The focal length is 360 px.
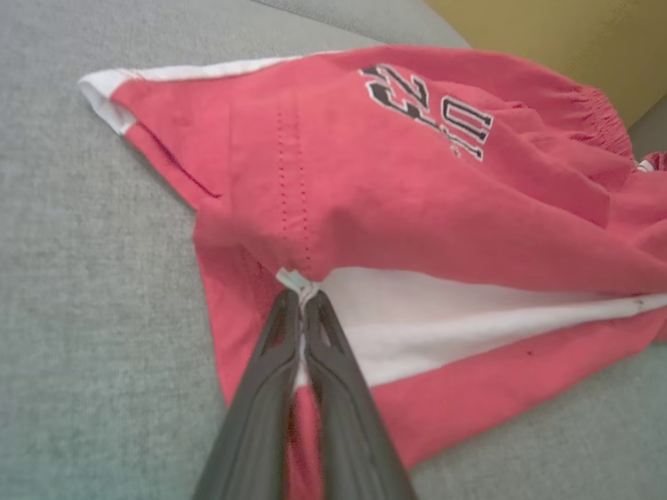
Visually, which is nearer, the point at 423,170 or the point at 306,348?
the point at 306,348

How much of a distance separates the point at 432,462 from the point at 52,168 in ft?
0.45

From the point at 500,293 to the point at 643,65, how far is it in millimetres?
781

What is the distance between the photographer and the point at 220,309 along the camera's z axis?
0.09 m

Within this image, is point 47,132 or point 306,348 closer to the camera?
point 306,348

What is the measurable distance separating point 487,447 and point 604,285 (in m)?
0.09

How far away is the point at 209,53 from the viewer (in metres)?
0.18

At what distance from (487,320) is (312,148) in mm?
82

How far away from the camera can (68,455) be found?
63 millimetres

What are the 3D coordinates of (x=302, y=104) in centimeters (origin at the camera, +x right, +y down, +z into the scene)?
(-0.9, -4.2, 10.6)

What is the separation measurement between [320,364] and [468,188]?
69mm

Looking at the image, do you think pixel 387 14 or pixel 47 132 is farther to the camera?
pixel 387 14

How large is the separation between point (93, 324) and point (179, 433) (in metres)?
0.03

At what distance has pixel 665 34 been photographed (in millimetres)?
620

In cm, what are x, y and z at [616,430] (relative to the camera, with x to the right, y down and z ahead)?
(11.5, 7.3, 14.7)

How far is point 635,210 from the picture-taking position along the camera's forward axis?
208mm

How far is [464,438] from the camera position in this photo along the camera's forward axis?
0.11 m

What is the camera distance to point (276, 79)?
159 millimetres

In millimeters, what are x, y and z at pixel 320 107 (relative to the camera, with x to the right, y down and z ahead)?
(-4, -41, 107)

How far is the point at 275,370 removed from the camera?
2.92 inches

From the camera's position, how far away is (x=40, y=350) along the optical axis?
71 millimetres

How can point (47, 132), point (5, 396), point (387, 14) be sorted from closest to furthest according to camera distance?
point (5, 396)
point (47, 132)
point (387, 14)

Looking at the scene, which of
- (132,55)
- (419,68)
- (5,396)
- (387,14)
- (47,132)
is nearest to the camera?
(5,396)
